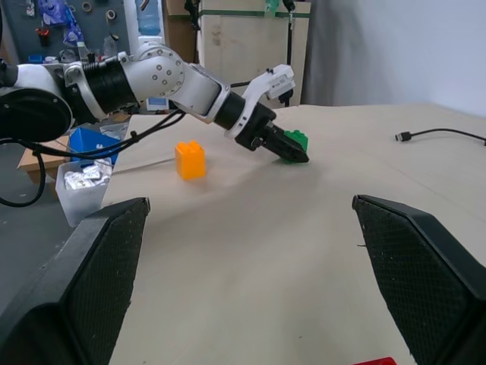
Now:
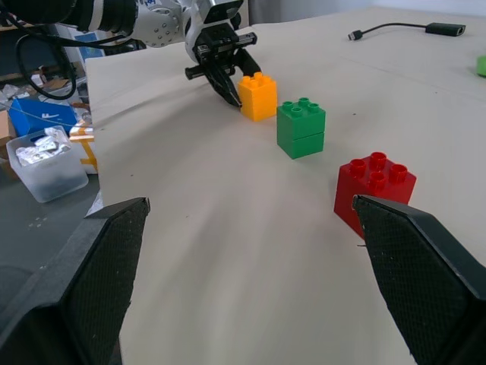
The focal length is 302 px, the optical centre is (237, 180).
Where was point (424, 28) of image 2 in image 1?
[483, 140]
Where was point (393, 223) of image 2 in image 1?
on the gripper
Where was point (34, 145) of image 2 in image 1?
[81, 172]
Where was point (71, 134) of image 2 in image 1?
[116, 168]
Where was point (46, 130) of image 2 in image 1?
[96, 160]
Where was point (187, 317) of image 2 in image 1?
out of view
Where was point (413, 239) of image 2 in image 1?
on the gripper
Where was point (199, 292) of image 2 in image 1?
out of view
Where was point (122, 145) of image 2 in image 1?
hidden
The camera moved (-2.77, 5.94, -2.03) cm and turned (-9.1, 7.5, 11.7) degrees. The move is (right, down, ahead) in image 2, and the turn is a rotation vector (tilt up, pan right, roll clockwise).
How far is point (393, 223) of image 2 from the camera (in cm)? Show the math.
In image 1: it moves with the camera, so can't triangulate
Depth by eye: about 8.0 cm
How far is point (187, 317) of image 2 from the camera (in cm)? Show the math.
In image 1: out of view, so can't triangulate
Depth by eye: about 15.4 cm
